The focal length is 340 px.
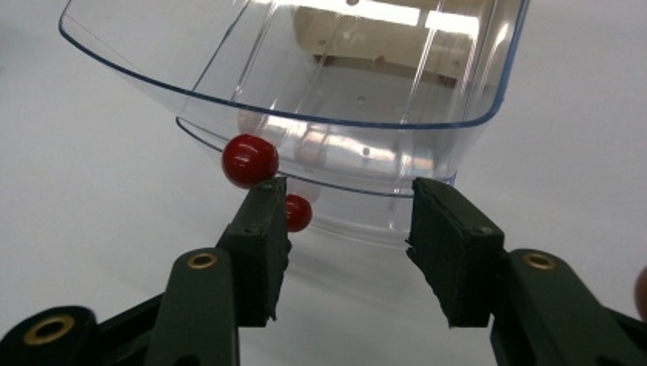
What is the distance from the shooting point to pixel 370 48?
250 mm

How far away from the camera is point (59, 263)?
188mm

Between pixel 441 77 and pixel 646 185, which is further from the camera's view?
pixel 441 77

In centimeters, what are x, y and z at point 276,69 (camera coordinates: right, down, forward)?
(-3.7, -8.9, 26.2)

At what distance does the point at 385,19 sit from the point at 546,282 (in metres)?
0.247

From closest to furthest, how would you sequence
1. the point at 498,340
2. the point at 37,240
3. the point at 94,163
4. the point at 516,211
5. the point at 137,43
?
the point at 498,340, the point at 516,211, the point at 37,240, the point at 94,163, the point at 137,43

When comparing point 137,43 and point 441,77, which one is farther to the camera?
point 137,43

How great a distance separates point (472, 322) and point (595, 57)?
0.253 m

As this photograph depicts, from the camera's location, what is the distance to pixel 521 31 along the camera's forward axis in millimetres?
253

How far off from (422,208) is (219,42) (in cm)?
26.8

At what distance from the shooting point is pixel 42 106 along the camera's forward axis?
27.0 centimetres

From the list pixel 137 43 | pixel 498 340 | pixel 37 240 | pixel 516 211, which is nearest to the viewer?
pixel 498 340

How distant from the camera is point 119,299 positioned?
0.172m

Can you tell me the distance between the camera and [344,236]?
17.8cm

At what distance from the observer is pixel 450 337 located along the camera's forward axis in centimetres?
14.7

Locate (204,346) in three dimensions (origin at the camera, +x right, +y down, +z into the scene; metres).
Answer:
(-0.017, 0.023, 0.047)

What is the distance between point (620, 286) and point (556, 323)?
14.2 centimetres

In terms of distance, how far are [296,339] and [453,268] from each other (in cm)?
10.3

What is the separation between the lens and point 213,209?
19.6cm

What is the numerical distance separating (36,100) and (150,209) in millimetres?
175

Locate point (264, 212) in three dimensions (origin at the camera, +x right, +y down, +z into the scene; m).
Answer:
(-0.014, 0.007, 0.079)

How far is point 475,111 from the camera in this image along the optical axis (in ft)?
0.710
